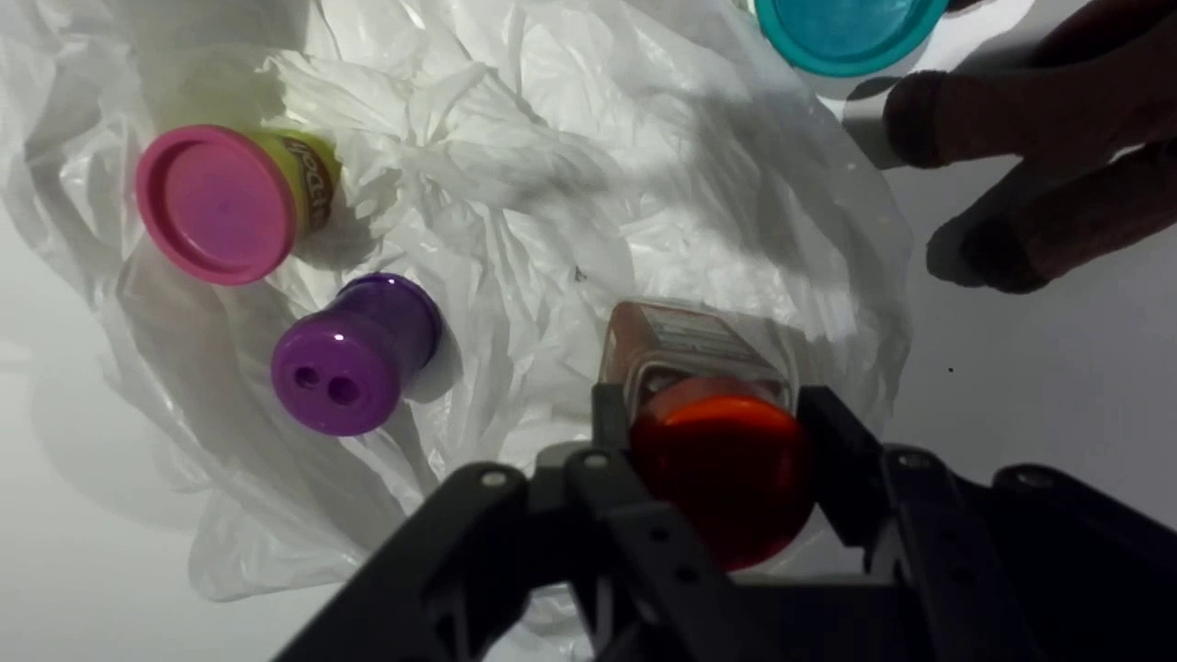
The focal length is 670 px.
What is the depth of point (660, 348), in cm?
18.1
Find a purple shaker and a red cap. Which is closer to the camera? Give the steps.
Purple shaker: pixel (353, 352), depth ≈ 22.3 cm
Red cap: pixel (721, 449), depth ≈ 14.3 cm
Comparison: 14.3 < 22.3
Closer: red cap
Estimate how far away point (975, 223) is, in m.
0.250
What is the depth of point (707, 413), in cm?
14.2
